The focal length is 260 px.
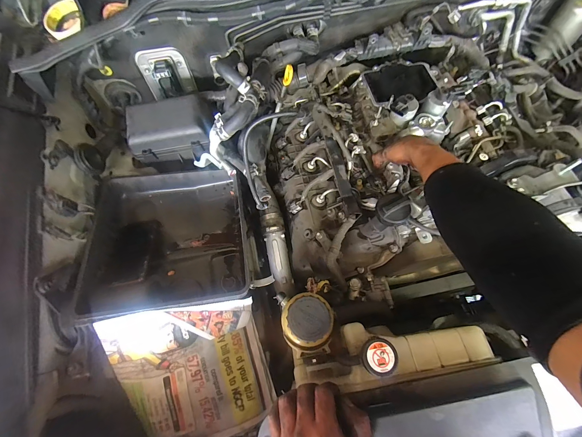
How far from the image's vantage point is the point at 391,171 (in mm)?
602

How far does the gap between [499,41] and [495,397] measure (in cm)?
91.4

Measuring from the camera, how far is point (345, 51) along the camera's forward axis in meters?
0.635

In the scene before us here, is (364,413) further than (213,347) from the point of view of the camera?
No

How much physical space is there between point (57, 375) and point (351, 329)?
517mm

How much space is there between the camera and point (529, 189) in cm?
50.4

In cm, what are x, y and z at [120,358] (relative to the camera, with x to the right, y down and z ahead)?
(-30.7, 25.1, 47.1)

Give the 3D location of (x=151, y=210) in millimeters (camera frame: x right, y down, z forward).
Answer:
(-339, -20, 638)

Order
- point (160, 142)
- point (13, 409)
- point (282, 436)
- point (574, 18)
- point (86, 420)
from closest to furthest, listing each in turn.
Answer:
point (282, 436) < point (13, 409) < point (86, 420) < point (160, 142) < point (574, 18)

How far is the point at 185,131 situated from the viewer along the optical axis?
0.594 meters

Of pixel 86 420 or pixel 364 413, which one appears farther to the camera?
pixel 86 420

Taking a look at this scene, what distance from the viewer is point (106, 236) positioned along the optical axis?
561mm

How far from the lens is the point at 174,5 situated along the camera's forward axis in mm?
497

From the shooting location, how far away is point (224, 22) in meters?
0.546

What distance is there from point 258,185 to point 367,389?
1.344 ft

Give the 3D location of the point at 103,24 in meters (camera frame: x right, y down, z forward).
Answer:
(-0.385, -0.397, 0.537)

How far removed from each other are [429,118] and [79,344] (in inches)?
33.61

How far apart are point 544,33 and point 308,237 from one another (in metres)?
0.878

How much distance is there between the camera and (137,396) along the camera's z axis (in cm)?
48.8

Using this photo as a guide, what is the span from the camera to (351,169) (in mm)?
588

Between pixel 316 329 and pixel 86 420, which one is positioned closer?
pixel 316 329

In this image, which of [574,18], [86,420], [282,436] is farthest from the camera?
[574,18]

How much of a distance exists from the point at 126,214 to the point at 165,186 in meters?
0.116
